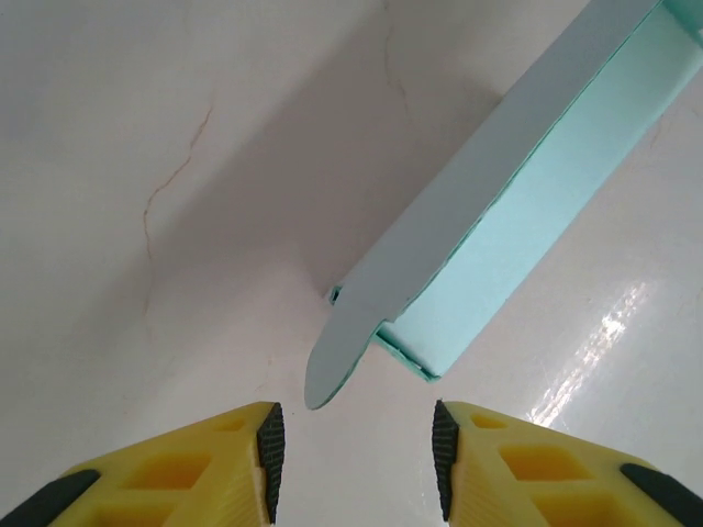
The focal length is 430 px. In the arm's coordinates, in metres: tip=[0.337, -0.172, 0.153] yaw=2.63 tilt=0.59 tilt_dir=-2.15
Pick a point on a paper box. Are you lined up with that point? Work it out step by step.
Paper box: at (516, 209)
Going straight down, the gripper lands at: (347, 365)
Gap right in the image ~ 0.051 m
Gap up in the image ~ 0.056 m
Image right, in the arm's axes = (cos(yaw), sin(yaw)) = (cos(2.63), sin(2.63)) = (-0.872, 0.490)
Image up, in the arm's axes = (-sin(yaw), cos(yaw)) = (-0.490, -0.872)
Move = gap right * image right + gap up * image up = 0.051 * (-0.872, 0.490) + 0.056 * (-0.490, -0.872) = (-0.072, -0.024) m
Goal = tip + move = (0.337, -0.172) + (-0.072, -0.024) = (0.265, -0.196) m
Length of the move = sqrt((-0.072)**2 + (-0.024)**2) = 0.076 m
Lined up (within 0.02 m)? 0.076 >= 0.02, so no
